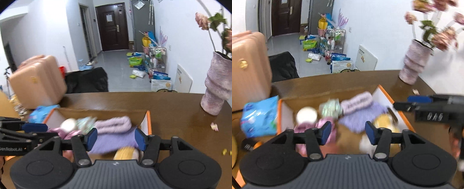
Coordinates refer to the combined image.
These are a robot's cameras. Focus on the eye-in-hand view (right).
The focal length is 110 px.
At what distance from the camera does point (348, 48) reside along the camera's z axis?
169.7 cm

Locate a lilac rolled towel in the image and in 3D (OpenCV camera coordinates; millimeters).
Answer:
(356, 101), at (25, 20, 324)

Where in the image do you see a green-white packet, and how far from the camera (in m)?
(331,108), 0.296 m

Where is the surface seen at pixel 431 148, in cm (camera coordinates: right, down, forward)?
(5.7, 3.7, 5.3)

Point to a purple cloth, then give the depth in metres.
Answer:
(358, 117), 0.301 metres

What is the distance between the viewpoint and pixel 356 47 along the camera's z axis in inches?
57.88

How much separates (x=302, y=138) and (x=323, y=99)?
0.24 metres

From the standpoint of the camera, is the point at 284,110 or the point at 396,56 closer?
the point at 284,110

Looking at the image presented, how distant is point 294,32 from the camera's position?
3425mm

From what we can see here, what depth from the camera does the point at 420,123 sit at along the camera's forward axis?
0.37 m

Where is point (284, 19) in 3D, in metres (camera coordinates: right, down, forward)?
(-2.302, -2.727, 2.911)

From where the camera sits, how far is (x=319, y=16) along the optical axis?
7.014ft

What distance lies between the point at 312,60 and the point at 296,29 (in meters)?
2.55

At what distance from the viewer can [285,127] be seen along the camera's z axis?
239 mm

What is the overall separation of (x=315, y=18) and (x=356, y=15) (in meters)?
1.40

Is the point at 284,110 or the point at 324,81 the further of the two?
the point at 324,81

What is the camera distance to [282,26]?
3.04m

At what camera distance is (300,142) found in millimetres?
88

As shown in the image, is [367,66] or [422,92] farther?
[367,66]

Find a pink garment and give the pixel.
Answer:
(333, 133)

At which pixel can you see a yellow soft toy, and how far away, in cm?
(385,123), 28.5 cm

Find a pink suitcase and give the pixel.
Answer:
[246, 68]

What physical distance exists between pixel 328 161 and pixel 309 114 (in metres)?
0.26
